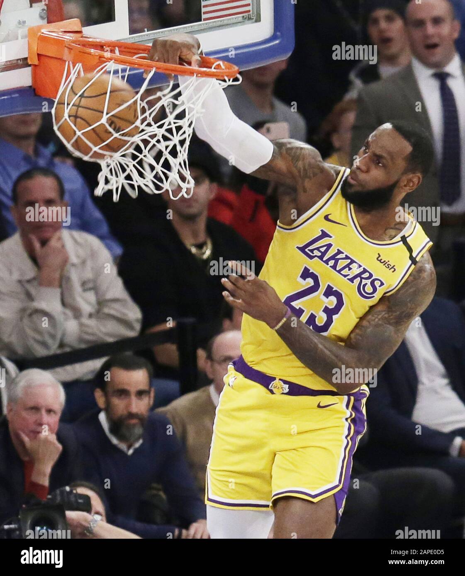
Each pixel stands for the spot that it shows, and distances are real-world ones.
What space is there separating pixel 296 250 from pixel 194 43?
3.34 feet

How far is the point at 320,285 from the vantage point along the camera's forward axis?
6926mm

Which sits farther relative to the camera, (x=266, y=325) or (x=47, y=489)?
(x=47, y=489)

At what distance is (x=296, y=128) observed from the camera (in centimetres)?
1127

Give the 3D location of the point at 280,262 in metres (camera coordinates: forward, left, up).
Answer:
(7.01, -0.18, 0.10)

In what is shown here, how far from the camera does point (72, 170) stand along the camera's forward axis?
10320 mm

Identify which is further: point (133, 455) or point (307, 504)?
point (133, 455)

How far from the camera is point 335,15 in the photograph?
38.2ft

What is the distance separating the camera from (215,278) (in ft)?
34.4

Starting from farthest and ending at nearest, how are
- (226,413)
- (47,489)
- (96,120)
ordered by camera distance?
(47,489), (226,413), (96,120)

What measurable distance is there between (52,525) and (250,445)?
224cm

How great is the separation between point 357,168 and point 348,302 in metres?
0.50

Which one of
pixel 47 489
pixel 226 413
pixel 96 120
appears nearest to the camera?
pixel 96 120

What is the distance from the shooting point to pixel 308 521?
6590 mm

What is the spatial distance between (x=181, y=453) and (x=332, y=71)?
3.17 m

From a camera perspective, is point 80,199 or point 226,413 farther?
point 80,199

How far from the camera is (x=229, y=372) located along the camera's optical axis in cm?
742

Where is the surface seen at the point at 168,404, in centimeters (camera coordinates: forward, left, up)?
(1002, 35, -64)

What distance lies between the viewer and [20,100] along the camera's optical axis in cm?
651

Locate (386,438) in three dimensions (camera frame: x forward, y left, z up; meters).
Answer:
(10.26, -0.86, -0.84)

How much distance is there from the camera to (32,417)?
9227 millimetres

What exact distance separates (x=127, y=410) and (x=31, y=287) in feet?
2.70

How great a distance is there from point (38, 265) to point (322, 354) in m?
3.34
